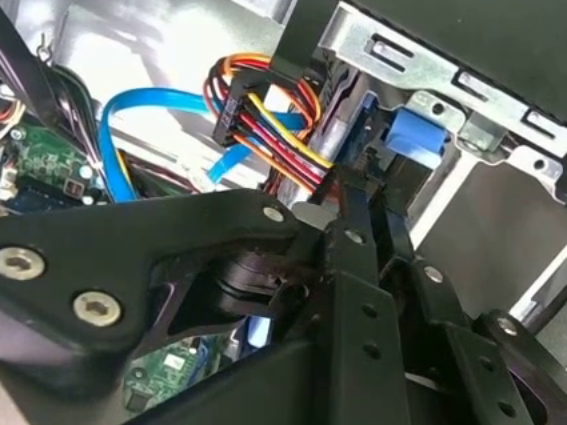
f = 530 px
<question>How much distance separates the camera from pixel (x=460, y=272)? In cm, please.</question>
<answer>25.3 centimetres.</answer>
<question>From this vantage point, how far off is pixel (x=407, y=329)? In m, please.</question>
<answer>0.111 metres.</answer>
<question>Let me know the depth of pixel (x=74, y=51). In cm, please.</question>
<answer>31.1 centimetres.</answer>
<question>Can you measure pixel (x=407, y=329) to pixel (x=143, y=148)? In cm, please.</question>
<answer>26.1 centimetres.</answer>
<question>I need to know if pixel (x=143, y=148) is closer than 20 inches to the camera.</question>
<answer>Yes.</answer>
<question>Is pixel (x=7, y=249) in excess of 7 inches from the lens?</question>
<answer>No.</answer>
